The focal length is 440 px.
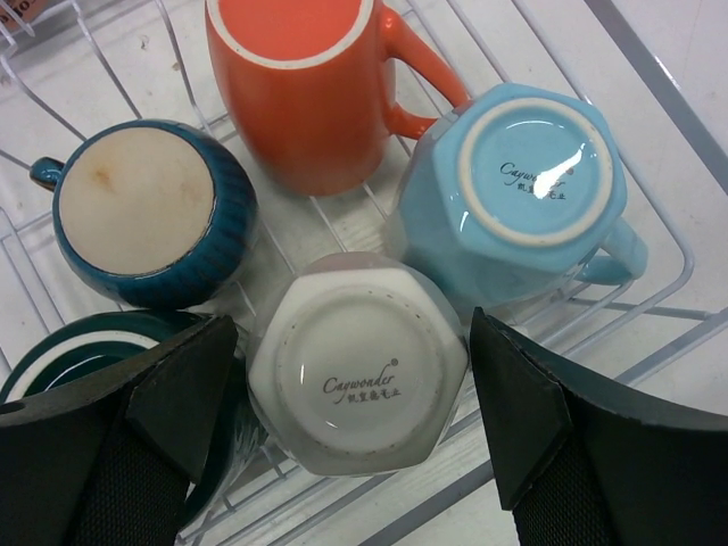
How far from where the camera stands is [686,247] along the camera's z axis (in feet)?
0.871

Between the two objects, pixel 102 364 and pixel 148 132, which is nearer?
pixel 102 364

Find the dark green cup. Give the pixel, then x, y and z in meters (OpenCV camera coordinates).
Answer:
(68, 353), at (-0.101, 0.026, 0.147)

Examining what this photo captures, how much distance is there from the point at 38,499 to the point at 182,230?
125 millimetres

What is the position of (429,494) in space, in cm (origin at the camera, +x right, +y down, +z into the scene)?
(3.2, 12.1, 24.6)

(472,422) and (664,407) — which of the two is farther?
(472,422)

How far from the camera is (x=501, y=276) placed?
138 millimetres

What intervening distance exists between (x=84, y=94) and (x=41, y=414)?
27.8cm

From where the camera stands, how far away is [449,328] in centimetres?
12.6

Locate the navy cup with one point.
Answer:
(142, 211)

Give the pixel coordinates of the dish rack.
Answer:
(671,233)

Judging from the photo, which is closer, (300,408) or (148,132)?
(300,408)

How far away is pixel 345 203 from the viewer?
0.267 meters

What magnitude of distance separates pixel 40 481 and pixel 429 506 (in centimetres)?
22.1

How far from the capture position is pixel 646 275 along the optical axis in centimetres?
26.3

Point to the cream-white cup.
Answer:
(358, 381)

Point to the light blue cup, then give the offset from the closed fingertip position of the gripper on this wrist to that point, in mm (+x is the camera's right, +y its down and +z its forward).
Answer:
[523, 193], offset (54, -49, -16)

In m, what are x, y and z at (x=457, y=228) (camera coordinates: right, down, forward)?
(0.026, -0.014, 0.132)

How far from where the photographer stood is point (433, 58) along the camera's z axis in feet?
0.570

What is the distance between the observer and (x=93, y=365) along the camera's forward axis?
0.484 ft

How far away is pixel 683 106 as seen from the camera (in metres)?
0.278

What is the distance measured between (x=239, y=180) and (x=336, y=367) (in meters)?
0.106
